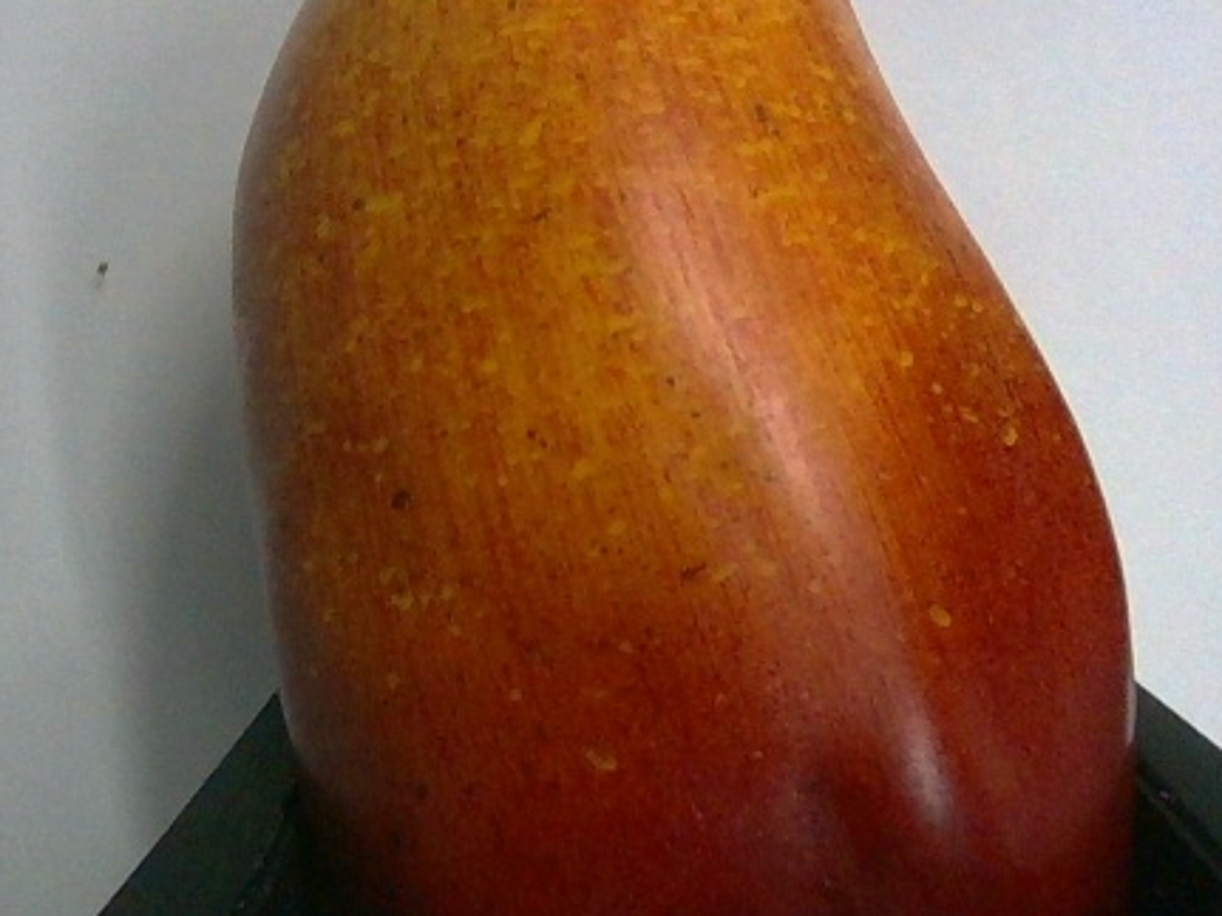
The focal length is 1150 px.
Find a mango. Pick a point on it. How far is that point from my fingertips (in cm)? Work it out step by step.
Where the fingertips would meet: at (687, 688), depth ≈ 10.0 cm
Mango: at (704, 619), depth ≈ 6.1 cm
Ahead = object depth − fingertip depth = 6.1 − 10.0 = -3.9 cm
Right of the fingertips ≈ -0.3 cm
Down from the fingertips ≈ -1.3 cm
Straight-line distance = √(ahead² + right² + down²) = √((-3.9)² + (-0.3)² + (-1.3)²) = 4.1 cm
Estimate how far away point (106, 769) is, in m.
0.109
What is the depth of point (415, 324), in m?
0.066
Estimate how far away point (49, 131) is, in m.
0.121
